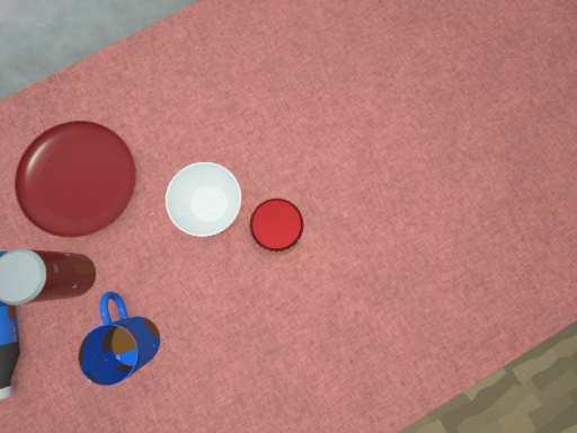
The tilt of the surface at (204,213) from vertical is 89 degrees.
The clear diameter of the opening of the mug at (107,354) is 3 inches.
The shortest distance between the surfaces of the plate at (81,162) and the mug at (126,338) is 4 inches.
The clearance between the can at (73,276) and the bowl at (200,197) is 5 inches.
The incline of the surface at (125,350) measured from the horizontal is 0 degrees.
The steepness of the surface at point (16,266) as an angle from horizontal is 0 degrees.
